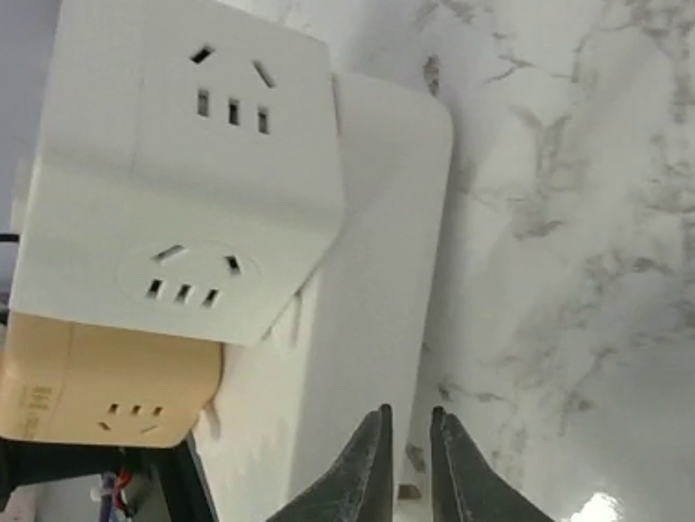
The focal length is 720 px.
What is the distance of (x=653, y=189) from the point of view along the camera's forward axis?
134 mm

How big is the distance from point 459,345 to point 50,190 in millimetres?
102

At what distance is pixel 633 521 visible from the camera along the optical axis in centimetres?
13.6

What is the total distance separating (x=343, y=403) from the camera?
157 millimetres

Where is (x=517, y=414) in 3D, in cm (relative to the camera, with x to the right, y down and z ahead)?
(4.0, 3.6, 16.6)

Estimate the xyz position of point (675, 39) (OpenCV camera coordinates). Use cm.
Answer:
(6.0, -4.1, 13.1)

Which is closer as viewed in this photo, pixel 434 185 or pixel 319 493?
pixel 319 493

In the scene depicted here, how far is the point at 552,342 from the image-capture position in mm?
156

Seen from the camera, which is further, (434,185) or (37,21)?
(37,21)

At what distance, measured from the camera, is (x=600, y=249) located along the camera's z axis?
5.72 inches

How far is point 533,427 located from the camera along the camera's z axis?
0.528 ft

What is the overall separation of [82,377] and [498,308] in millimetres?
111

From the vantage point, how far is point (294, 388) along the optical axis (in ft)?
0.52

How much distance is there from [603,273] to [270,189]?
6.9 centimetres

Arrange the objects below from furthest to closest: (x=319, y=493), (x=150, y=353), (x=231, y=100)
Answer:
1. (x=150, y=353)
2. (x=231, y=100)
3. (x=319, y=493)

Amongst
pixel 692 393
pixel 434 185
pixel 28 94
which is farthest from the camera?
pixel 28 94

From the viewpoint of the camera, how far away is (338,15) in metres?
0.24

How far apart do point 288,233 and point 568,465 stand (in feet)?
0.26

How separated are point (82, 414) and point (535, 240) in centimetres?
13.9

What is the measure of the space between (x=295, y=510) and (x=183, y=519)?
0.29m

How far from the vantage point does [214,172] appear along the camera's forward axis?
13.6 centimetres

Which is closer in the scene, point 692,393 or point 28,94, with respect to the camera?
point 692,393

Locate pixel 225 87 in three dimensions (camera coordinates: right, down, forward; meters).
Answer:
(-0.023, -0.033, 0.146)
